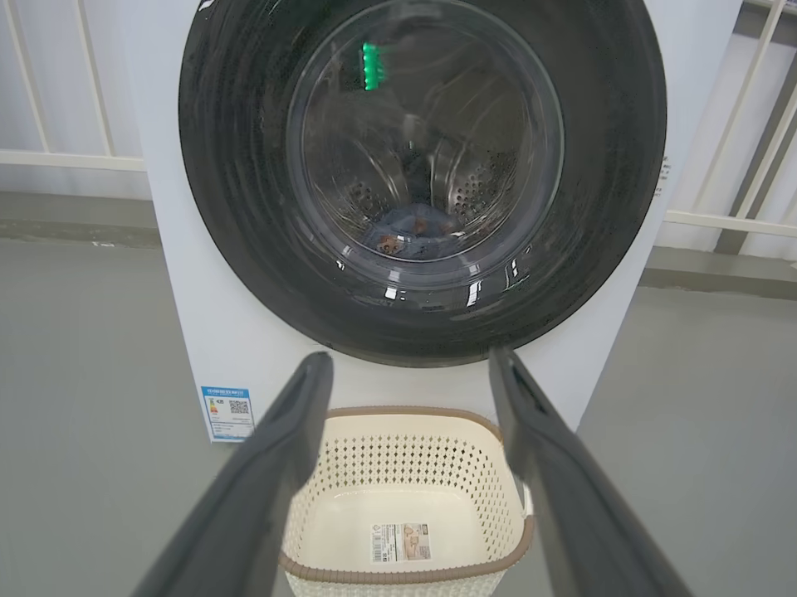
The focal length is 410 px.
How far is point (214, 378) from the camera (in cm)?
55.8
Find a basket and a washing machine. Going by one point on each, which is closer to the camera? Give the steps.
Basket: pixel (411, 525), depth ≈ 54.7 cm
Washing machine: pixel (414, 152), depth ≈ 47.4 cm
Comparison: 47.4 < 54.7
Closer to the camera: washing machine
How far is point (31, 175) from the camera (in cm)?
121.2
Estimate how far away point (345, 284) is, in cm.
48.2
